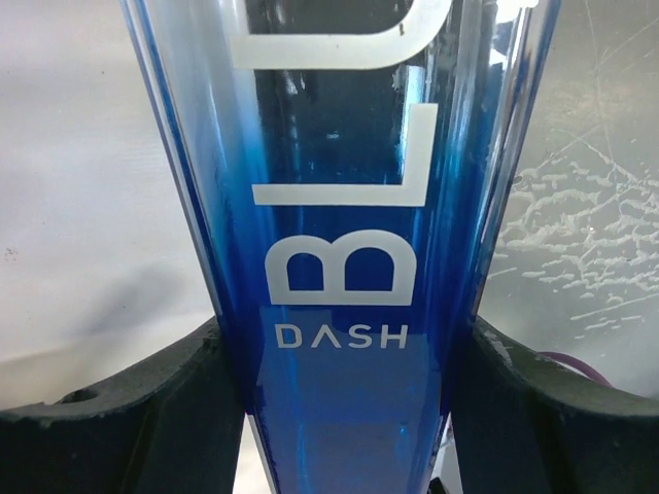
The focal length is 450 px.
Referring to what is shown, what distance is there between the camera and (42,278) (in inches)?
10.20

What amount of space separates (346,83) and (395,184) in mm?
20

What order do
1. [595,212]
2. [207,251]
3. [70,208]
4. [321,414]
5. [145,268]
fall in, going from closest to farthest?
[207,251], [321,414], [70,208], [145,268], [595,212]

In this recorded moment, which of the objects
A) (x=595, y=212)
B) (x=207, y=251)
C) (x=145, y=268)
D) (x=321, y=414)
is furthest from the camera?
(x=595, y=212)

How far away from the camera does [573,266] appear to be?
14.47 inches

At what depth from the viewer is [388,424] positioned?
11.9cm

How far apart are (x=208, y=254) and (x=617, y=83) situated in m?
0.317

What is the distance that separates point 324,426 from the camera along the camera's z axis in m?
0.120

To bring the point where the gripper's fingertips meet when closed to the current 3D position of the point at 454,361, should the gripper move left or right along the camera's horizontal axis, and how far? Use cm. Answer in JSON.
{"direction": "right", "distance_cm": 2.4}

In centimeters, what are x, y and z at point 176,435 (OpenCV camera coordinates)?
(-2.5, 3.1, 7.4)

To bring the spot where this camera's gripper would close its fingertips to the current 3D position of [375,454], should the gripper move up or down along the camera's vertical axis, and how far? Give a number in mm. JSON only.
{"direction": "down", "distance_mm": 41}

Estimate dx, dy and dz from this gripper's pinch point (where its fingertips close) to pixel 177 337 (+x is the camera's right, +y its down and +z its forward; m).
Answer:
(-0.108, 0.041, 0.154)

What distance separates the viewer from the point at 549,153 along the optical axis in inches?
11.92

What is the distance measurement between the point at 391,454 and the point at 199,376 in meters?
0.069

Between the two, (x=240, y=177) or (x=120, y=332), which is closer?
(x=240, y=177)

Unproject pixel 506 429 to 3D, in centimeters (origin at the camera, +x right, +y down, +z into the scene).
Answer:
(3.1, 3.2, 7.6)

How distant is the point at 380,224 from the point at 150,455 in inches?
2.06

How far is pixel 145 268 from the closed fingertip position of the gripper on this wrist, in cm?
16.9

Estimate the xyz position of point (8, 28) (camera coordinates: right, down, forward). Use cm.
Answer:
(-13.9, -9.5, 20.0)

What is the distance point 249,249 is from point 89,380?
10.73 inches

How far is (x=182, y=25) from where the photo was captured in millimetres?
66

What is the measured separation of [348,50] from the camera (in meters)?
0.065

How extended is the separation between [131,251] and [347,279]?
0.692 ft

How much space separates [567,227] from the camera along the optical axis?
0.344m

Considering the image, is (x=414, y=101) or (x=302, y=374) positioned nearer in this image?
(x=414, y=101)

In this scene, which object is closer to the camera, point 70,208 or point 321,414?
point 321,414

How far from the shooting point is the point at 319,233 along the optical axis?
0.084m
